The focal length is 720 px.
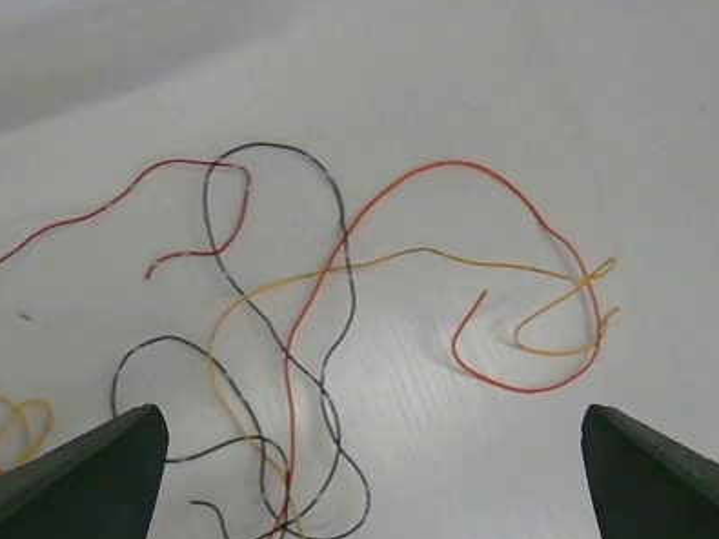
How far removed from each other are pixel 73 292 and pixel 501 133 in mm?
230

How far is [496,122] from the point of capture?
0.388 metres

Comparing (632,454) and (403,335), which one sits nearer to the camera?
(632,454)

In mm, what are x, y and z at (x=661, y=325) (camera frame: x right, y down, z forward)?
(163, 30, 383)

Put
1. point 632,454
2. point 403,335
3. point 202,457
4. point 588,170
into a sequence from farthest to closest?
point 588,170
point 403,335
point 202,457
point 632,454

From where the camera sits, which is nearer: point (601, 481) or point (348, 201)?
point (601, 481)

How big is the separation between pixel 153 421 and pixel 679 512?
9.7cm

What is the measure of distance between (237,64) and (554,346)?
0.217m

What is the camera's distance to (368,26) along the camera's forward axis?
1.264 ft

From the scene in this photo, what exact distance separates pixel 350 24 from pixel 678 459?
32.4cm

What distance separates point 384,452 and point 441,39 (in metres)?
0.219

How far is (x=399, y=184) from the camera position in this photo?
374 millimetres

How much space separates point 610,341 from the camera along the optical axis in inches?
14.80

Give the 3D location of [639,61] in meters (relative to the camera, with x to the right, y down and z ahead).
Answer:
(0.156, -0.116, 0.409)

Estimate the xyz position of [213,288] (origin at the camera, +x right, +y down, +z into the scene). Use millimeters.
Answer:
(-72, 10, 346)

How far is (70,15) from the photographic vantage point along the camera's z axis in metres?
0.352

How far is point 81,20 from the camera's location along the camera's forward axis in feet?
1.165

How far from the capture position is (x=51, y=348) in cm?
32.5

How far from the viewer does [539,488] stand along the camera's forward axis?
35.3 cm

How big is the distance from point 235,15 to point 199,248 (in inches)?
4.77

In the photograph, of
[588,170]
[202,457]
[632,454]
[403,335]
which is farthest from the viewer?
[588,170]

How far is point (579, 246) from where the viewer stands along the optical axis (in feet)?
1.256

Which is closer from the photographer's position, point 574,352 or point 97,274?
point 97,274
